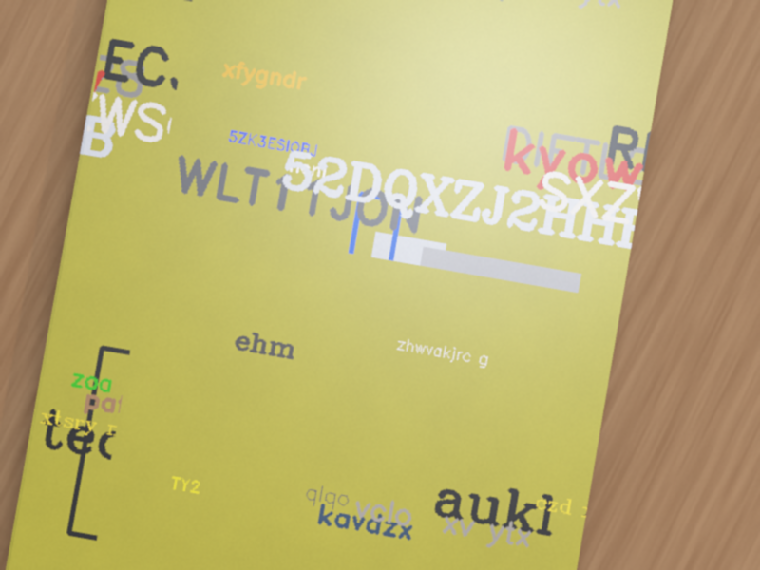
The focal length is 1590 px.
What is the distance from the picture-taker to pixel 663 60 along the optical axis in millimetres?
488

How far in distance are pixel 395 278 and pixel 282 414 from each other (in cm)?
5.2

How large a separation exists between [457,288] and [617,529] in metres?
0.091

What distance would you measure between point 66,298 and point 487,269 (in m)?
0.124

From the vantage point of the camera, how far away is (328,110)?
467 mm

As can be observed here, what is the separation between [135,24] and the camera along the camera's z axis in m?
0.468

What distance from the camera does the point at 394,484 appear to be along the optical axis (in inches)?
18.28

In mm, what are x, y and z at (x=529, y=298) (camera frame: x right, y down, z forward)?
(44, 4, 466)

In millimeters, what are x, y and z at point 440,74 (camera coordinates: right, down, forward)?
(18, -62, 468)

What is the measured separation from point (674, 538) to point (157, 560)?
0.156m

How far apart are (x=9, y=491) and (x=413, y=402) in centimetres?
12.8

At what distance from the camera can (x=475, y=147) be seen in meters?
0.467

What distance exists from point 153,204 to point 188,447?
7.2 cm

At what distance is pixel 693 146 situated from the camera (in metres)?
0.488

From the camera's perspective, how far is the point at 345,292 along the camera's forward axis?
0.466 meters

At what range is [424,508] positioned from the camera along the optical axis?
1.523 feet

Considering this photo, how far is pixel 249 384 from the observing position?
465 mm

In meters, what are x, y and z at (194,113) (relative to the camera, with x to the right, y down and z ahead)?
(-0.055, -0.050, 0.467)
